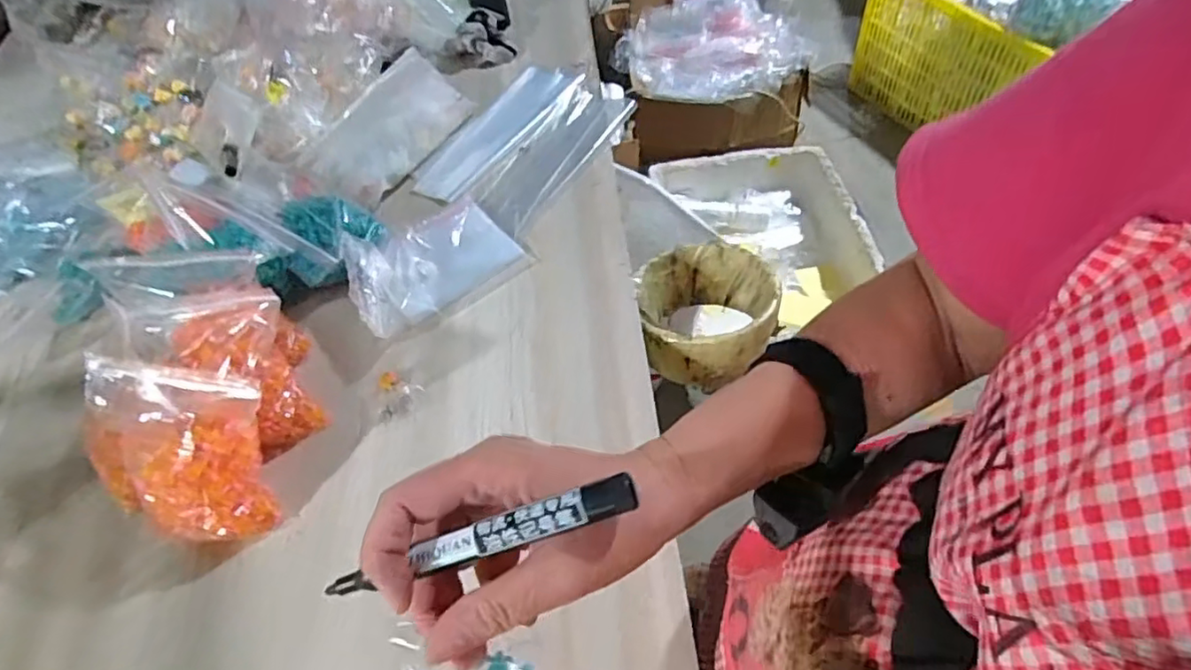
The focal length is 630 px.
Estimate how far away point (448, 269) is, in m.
0.729
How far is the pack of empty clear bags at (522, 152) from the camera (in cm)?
89.1
